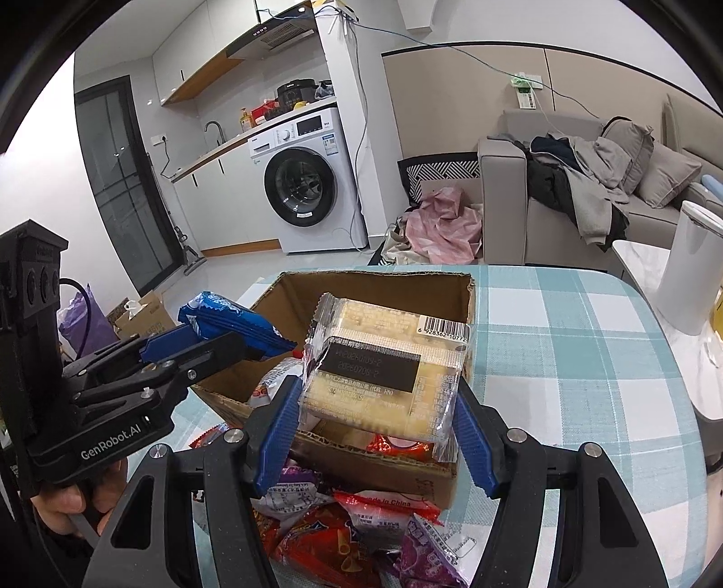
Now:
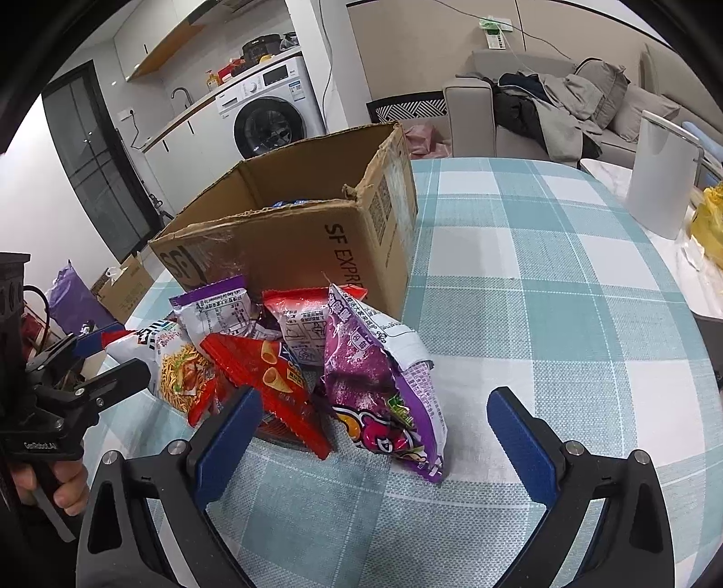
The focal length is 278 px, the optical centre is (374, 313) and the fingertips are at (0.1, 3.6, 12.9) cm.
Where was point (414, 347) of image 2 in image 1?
[476, 562]
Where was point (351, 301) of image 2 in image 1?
[430, 528]
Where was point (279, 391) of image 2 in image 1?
[352, 572]
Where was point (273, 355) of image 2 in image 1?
[347, 545]
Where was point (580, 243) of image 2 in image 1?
[619, 391]
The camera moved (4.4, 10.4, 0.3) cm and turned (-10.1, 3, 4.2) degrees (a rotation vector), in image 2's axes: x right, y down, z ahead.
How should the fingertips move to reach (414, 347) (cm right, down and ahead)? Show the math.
In image 1: (476, 562)
Lens distortion: too large to triangulate
Estimated depth ≈ 12.7 cm
Right of the camera = (x - centre x) × depth / focal length = (414 - 374) × 12.7 / 278 = 1.8 cm
Down from the camera = (y - centre y) × depth / focal length = (347 - 313) × 12.7 / 278 = 1.6 cm
Offset = (right, down, depth) - fingertips = (1.8, 1.6, 12.7) - (0.1, 3.6, 12.9) = (1.7, -2.0, -0.2) cm
Would the fingertips close on that exact spot? no
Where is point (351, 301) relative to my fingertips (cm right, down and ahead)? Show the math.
In image 1: (430, 528)
Lens distortion: too large to triangulate
Estimated depth ≈ 14.0 cm
Right of the camera = (x - centre x) × depth / focal length = (351 - 374) × 14.0 / 278 = -1.2 cm
Down from the camera = (y - centre y) × depth / focal length = (301 - 313) × 14.0 / 278 = -0.6 cm
Offset = (right, down, depth) - fingertips = (-1.2, -0.6, 14.0) - (0.1, 3.6, 12.9) = (-1.3, -4.2, 1.1) cm
Would the fingertips close on that exact spot? no
